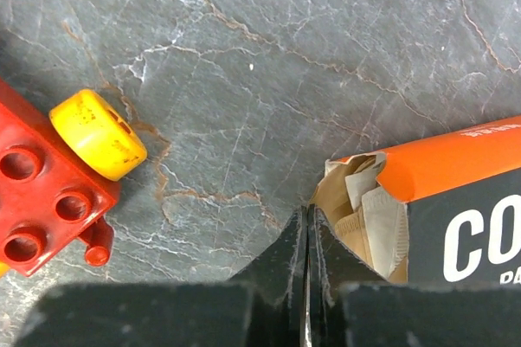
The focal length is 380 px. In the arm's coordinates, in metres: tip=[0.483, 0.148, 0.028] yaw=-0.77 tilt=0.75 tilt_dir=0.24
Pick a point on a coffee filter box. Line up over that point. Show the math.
Coffee filter box: pixel (488, 202)
Going straight down, the gripper lands at: (292, 202)
Gap right in the picture ~ 0.062 m
Gap up in the picture ~ 0.007 m
Picture right, in the arm's axes = (cos(yaw), sin(yaw)) = (cos(-0.77), sin(-0.77)) = (0.718, -0.696)
Picture up, in the arm's axes = (-sin(yaw), cos(yaw)) = (0.696, 0.718)
Move = gap right * picture right + gap up * picture up = 0.062 * (0.718, -0.696) + 0.007 * (0.696, 0.718) = (0.049, -0.038) m
Target = tip + move = (0.483, 0.148) + (0.049, -0.038) = (0.532, 0.110) m
Distance to move = sqrt(0.049**2 + (-0.038)**2) = 0.062 m
Lined up already (within 0.02 m)? 0.062 >= 0.02, so no
